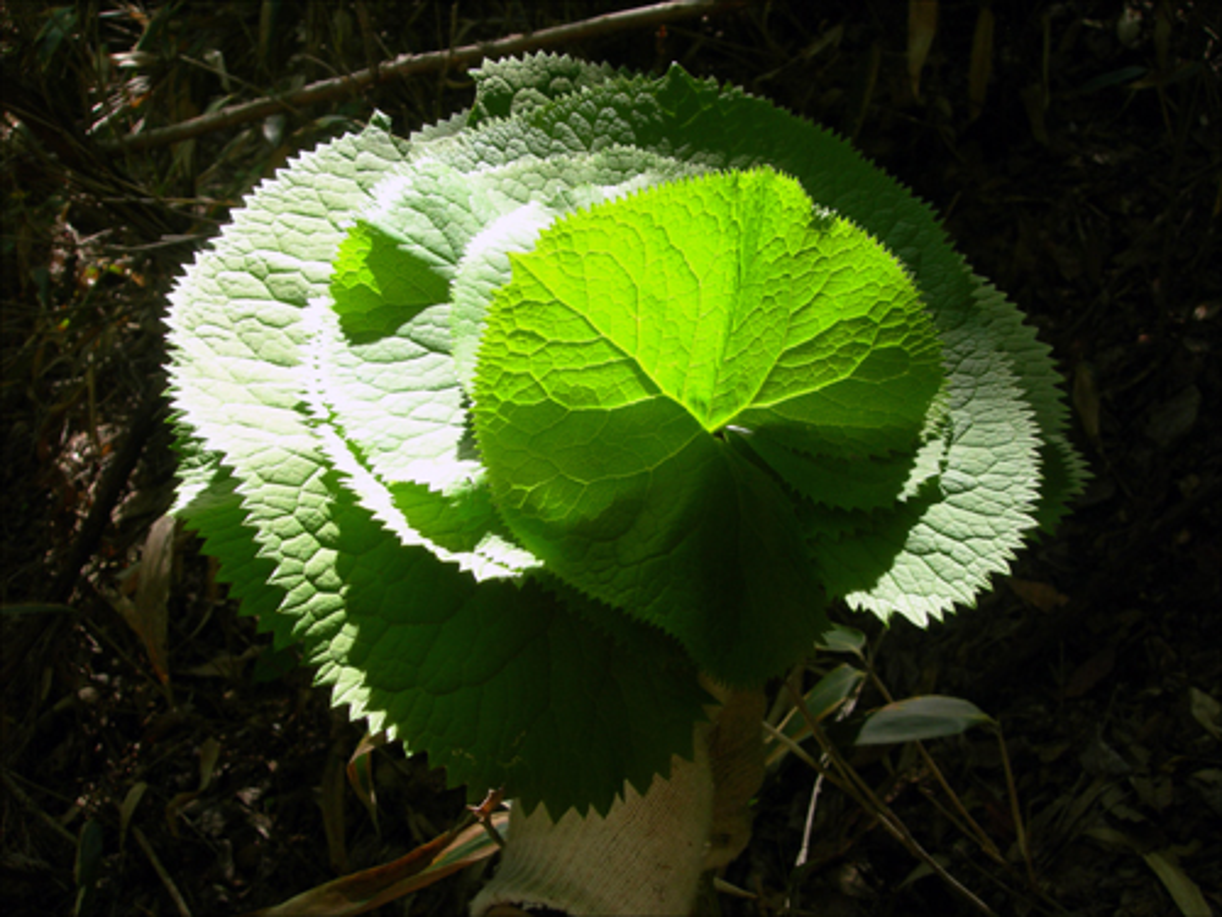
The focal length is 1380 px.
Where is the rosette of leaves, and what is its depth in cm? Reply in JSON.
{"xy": [595, 414], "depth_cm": 45.0}
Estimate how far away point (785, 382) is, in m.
0.47
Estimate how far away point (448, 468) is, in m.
0.47
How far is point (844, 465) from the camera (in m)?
0.48
